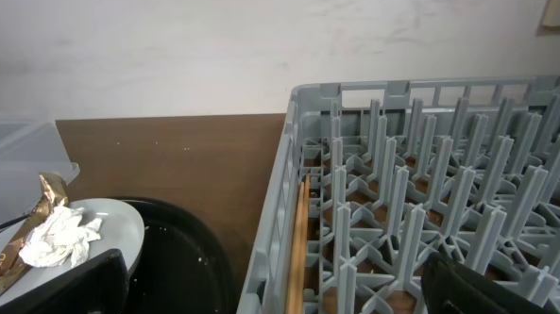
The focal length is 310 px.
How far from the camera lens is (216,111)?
2.139ft

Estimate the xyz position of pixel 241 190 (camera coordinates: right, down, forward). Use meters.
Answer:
(-0.054, 0.046, 0.423)

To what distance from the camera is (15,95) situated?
2.252ft

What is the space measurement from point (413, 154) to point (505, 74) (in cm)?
27.4

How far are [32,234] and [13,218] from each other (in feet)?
0.37

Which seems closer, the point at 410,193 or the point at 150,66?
the point at 410,193

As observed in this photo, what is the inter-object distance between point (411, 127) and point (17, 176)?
54.2 cm

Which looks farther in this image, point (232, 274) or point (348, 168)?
point (348, 168)

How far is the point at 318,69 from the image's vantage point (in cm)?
58.6

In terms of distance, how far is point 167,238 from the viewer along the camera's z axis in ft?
1.12

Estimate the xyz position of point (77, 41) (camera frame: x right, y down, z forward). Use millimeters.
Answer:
(-414, -236, 607)

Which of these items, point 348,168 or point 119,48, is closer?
point 348,168

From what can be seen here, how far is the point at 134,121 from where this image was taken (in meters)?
0.66

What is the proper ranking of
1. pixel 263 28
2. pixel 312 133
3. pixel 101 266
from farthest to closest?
pixel 263 28 > pixel 312 133 > pixel 101 266

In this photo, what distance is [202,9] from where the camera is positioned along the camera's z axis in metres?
0.55

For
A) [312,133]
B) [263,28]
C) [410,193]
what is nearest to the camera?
[410,193]

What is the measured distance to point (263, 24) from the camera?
0.55 meters

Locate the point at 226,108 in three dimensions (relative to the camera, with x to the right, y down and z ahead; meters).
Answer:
(-0.114, -0.102, 0.647)

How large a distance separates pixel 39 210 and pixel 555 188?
0.59 metres

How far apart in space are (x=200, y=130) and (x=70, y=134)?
0.947ft

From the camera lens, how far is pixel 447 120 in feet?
1.48

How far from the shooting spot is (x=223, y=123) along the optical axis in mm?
612

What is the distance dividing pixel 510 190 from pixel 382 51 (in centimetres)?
31.4
